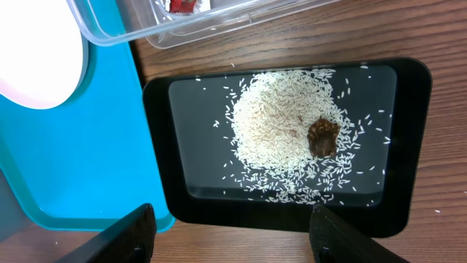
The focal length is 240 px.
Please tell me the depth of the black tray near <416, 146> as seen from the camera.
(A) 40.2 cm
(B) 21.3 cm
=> (B)
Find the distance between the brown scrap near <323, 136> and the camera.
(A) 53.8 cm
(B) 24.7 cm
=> (B)
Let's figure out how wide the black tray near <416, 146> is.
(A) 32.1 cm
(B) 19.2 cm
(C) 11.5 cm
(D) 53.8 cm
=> (B)
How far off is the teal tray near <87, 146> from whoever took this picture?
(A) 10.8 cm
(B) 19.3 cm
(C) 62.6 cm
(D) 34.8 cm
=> (D)
